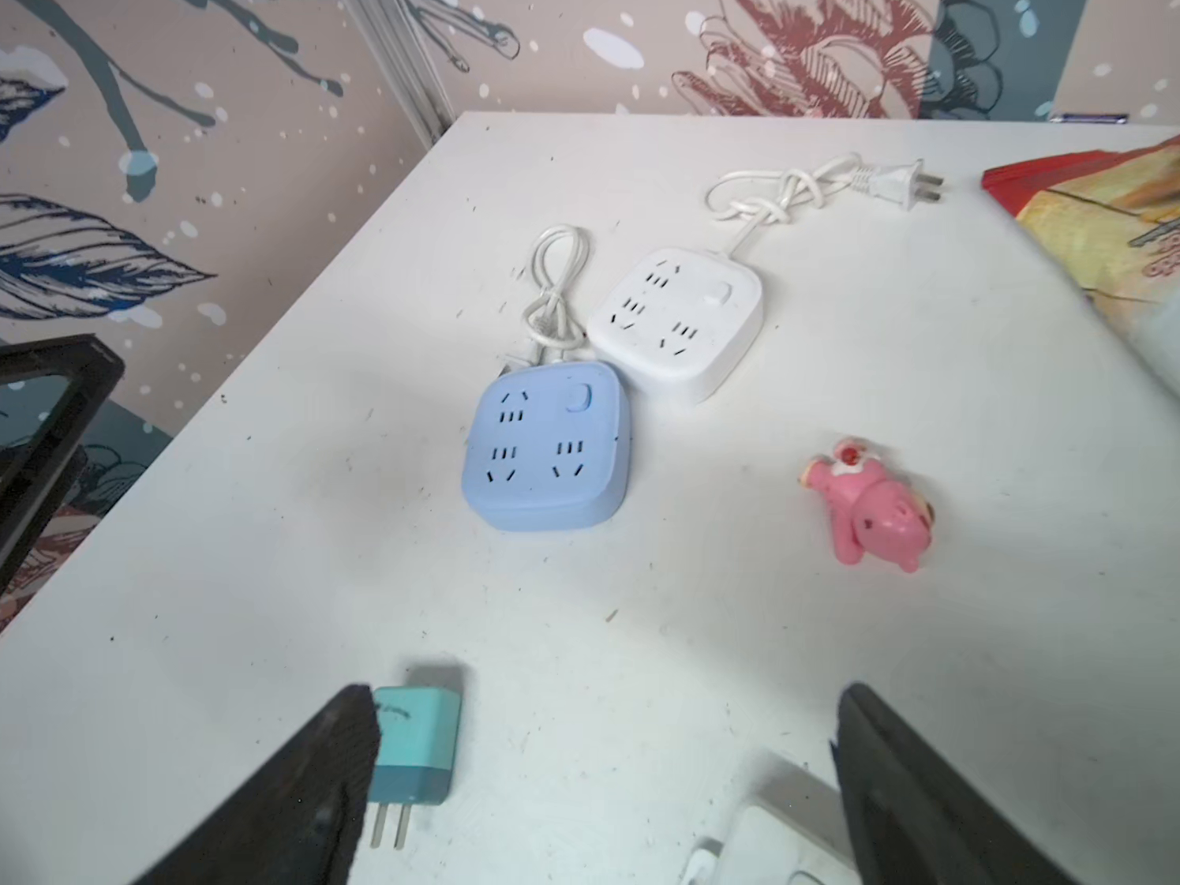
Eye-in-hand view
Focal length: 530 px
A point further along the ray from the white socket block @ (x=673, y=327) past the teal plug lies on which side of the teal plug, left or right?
Left
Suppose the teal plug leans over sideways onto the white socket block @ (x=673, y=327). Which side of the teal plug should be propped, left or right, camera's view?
Right
